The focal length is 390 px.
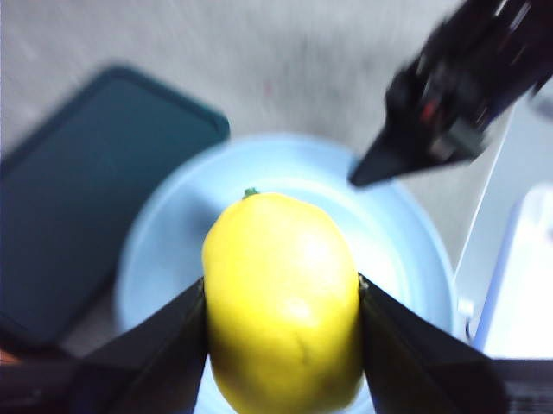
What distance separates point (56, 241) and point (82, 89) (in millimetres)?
173

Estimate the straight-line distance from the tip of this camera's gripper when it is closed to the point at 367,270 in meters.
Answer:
0.216

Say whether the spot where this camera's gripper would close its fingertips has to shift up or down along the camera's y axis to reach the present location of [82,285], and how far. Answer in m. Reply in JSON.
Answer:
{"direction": "down", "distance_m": 0.037}

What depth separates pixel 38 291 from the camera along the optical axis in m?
0.316

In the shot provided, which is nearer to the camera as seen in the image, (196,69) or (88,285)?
(88,285)

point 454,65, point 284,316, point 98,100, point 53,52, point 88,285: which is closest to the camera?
point 284,316

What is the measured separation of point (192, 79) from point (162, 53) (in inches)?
2.04

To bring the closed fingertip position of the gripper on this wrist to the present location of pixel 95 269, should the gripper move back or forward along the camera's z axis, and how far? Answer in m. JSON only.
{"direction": "forward", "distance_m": 0.196}

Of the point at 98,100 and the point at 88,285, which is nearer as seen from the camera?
the point at 88,285

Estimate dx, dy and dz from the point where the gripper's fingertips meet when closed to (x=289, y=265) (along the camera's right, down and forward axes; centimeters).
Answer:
(0.2, -1.1, -2.8)

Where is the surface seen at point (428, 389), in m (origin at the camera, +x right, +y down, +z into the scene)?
(0.019, 0.024, 0.052)

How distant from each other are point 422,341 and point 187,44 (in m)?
0.458

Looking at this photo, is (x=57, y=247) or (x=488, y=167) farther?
(x=488, y=167)

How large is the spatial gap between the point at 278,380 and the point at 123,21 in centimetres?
49.4

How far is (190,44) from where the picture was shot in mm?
459

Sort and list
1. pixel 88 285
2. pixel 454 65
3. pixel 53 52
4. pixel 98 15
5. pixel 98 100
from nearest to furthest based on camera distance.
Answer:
pixel 454 65 < pixel 88 285 < pixel 98 100 < pixel 53 52 < pixel 98 15

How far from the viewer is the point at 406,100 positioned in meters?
0.257

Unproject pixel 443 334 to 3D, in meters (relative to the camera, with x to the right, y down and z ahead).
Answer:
(0.033, 0.026, 0.081)

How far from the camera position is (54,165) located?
0.372m

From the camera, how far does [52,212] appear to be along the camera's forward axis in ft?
1.145

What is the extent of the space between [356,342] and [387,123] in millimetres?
204

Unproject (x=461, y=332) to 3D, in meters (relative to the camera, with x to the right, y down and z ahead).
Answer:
(0.151, 0.106, 0.334)

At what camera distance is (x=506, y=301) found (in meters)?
0.346

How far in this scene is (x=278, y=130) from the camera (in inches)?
16.20

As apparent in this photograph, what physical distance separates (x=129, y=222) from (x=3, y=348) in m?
0.130

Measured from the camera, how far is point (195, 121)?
40.6cm

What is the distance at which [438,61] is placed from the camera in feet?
0.795
